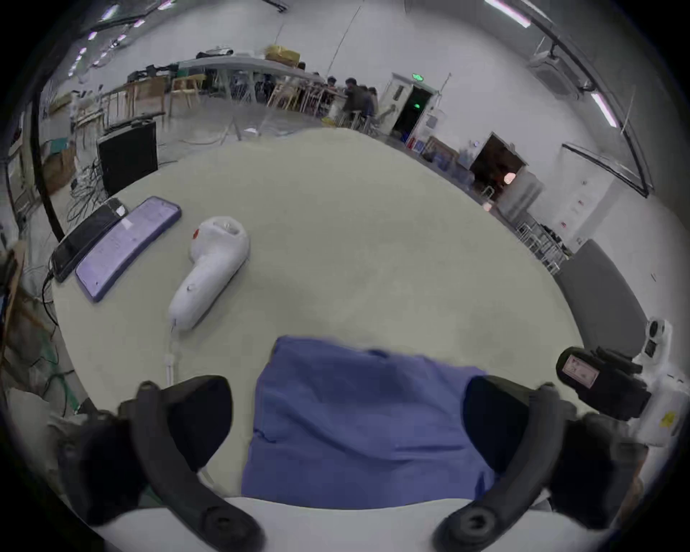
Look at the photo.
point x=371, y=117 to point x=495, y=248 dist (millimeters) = 5091
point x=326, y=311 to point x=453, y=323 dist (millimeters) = 200
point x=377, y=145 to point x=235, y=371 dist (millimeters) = 1153
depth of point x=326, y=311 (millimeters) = 216
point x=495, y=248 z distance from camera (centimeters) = 62.5
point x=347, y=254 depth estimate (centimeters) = 28.7
